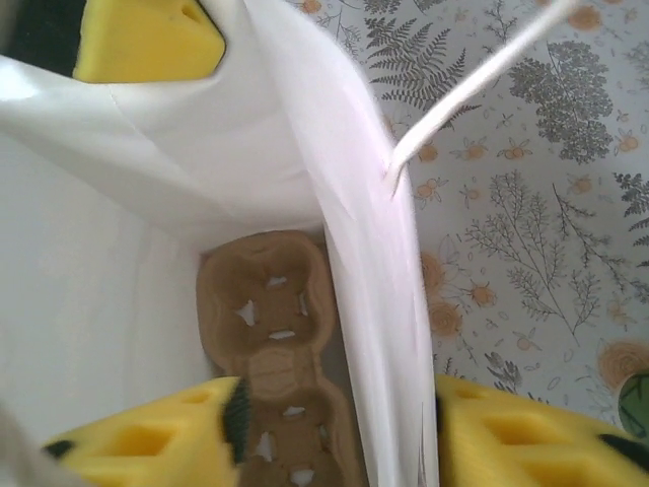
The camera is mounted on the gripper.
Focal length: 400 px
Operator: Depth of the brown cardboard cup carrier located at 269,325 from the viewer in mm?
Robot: about 337mm
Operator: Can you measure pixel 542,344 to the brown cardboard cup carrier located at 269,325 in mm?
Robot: about 222mm
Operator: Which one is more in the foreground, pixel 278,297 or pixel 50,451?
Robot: pixel 50,451
